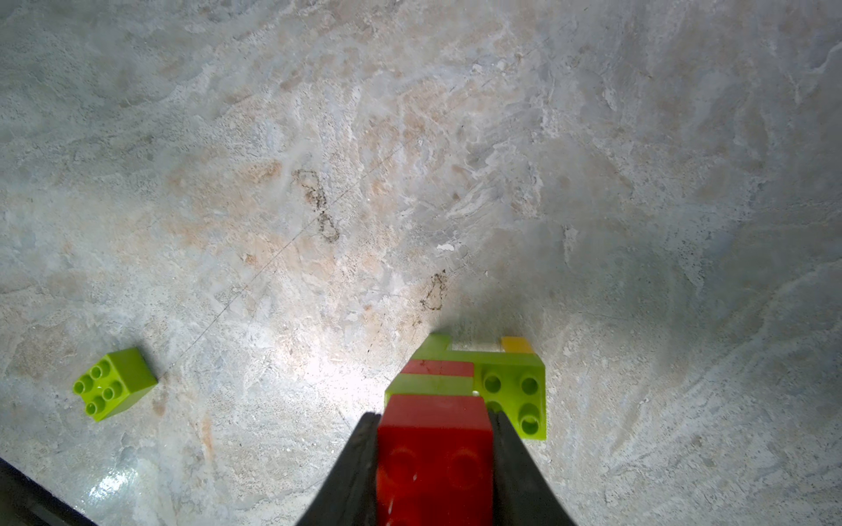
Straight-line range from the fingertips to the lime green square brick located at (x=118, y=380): 23.9 cm.
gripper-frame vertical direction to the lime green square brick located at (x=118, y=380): Down.
